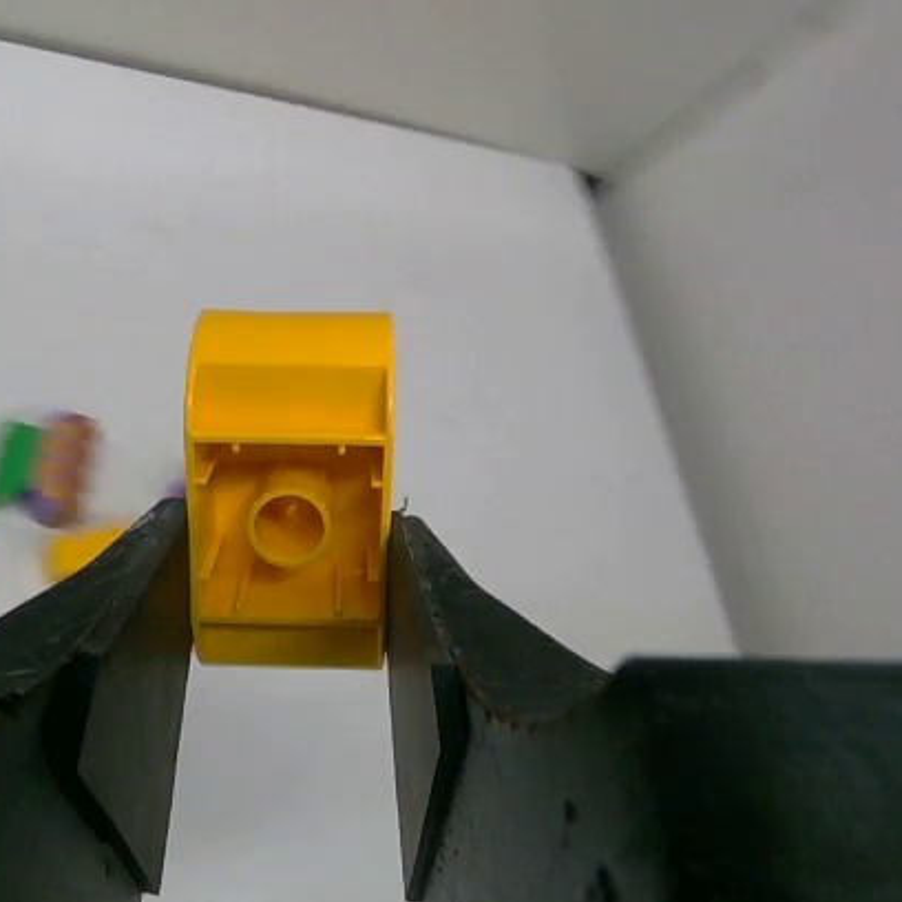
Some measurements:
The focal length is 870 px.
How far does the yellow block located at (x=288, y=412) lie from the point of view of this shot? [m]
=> Roughly 0.13 meters from the viewpoint.
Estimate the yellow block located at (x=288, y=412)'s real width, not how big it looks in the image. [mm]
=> Probably around 31 millimeters.
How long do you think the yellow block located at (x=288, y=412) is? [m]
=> Probably 0.06 meters.
